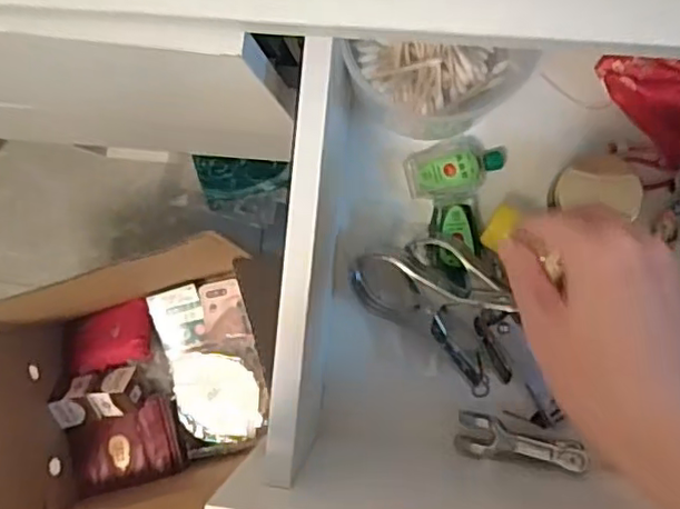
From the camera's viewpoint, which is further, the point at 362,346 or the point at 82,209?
the point at 82,209

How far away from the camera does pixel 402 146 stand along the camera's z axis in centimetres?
47.2

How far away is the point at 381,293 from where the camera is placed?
0.467 meters

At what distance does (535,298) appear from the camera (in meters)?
0.299

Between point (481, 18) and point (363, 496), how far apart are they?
312mm

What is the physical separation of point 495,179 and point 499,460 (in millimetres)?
186

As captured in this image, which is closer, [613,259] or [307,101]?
[613,259]

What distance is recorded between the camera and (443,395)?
0.468m

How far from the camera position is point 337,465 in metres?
0.470

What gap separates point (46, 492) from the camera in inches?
35.10

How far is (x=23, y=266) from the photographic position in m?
1.157

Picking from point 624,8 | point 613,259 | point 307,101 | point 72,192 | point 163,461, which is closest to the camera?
point 613,259

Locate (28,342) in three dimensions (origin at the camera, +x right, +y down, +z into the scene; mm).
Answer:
(-424, 121, 952)

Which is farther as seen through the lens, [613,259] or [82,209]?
[82,209]

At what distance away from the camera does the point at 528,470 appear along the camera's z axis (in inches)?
17.44

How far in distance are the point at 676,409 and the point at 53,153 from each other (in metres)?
1.076

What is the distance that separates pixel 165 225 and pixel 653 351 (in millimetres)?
951

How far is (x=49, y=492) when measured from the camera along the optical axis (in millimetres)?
900

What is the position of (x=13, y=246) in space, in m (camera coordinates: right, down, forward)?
(-0.537, -0.014, 1.151)

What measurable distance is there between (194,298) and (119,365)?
5.57 inches

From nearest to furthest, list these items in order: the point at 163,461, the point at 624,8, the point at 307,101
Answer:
the point at 624,8
the point at 307,101
the point at 163,461

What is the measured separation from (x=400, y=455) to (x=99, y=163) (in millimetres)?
849

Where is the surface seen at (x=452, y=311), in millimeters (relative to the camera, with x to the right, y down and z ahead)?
(76, 39, 474)
